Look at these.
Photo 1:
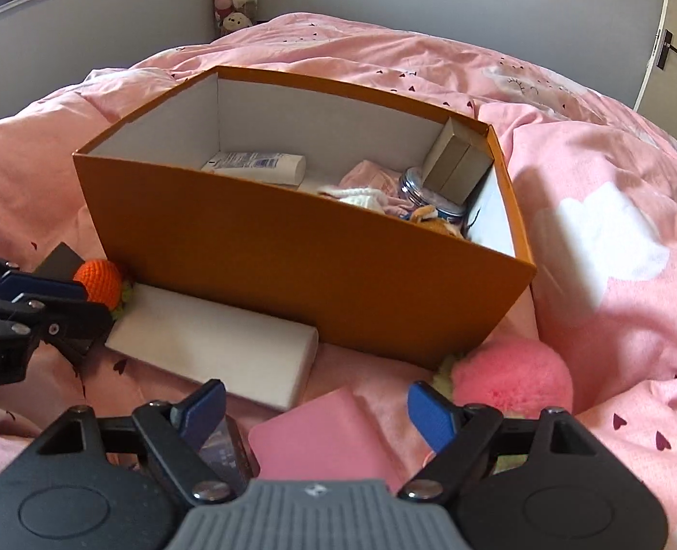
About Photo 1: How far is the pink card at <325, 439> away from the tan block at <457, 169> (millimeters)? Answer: 241 mm.
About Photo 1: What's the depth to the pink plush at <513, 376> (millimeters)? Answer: 180 mm.
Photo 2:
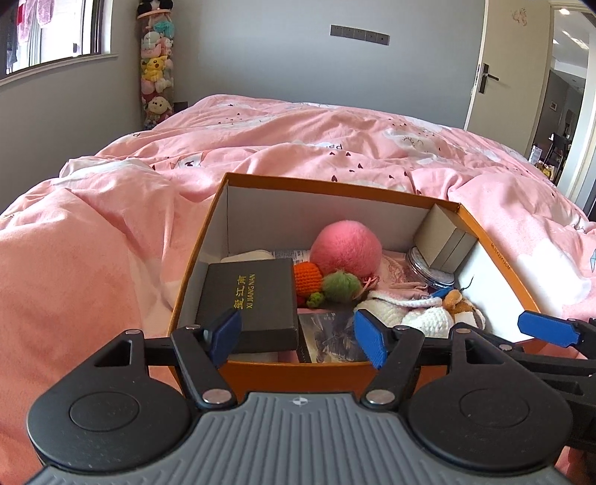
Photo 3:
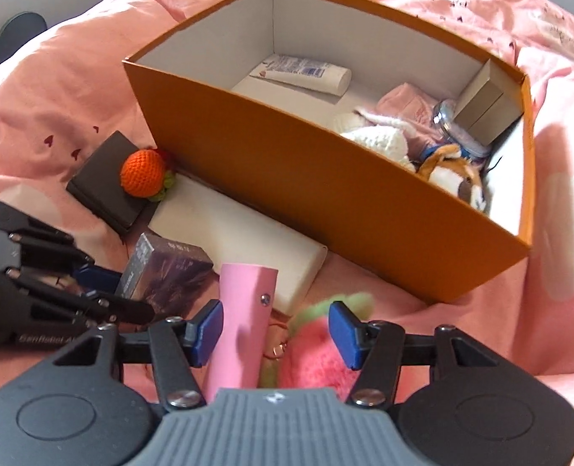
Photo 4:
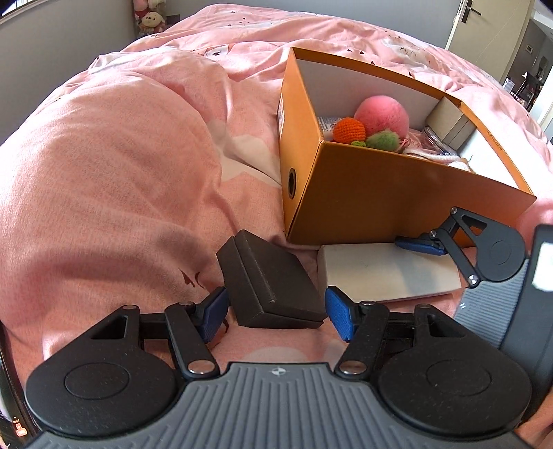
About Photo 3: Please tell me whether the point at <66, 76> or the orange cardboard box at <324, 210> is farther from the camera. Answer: The point at <66, 76>.
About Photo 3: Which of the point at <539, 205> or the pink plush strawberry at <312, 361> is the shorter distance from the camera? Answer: The pink plush strawberry at <312, 361>.
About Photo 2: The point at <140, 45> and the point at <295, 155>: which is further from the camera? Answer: The point at <140, 45>.
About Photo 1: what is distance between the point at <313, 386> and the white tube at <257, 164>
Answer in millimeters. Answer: 243 mm.
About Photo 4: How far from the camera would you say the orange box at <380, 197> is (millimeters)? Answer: 190 mm.
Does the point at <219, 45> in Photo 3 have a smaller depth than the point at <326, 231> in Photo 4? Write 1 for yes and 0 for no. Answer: 0
